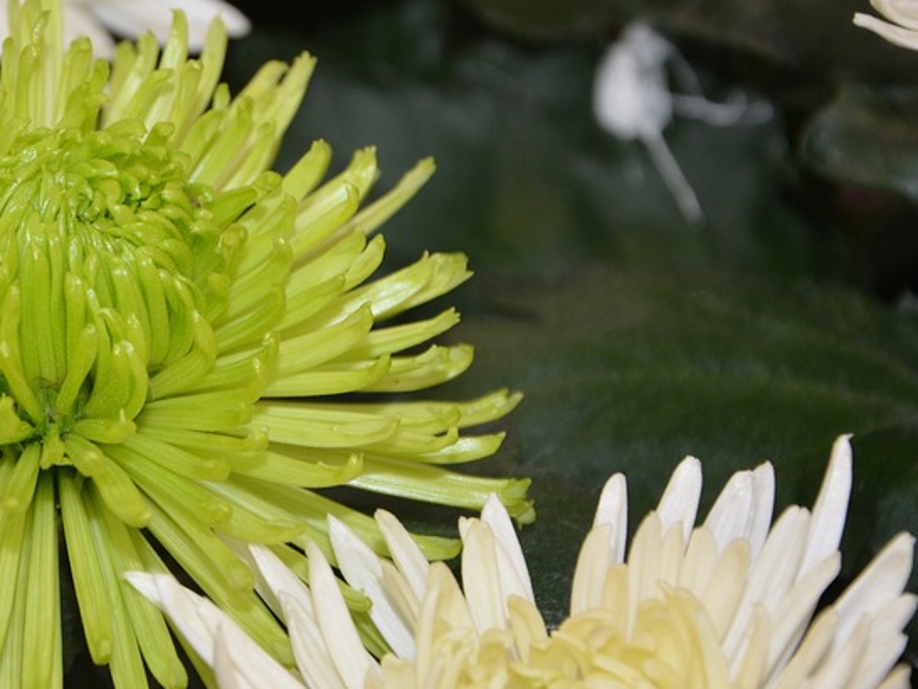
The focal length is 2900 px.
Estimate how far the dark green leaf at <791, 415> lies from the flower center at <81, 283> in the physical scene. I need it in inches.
4.3 in
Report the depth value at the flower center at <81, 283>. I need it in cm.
29.7 cm
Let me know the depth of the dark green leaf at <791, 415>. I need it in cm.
35.9 cm
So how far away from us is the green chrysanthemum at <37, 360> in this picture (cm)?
30.0 cm
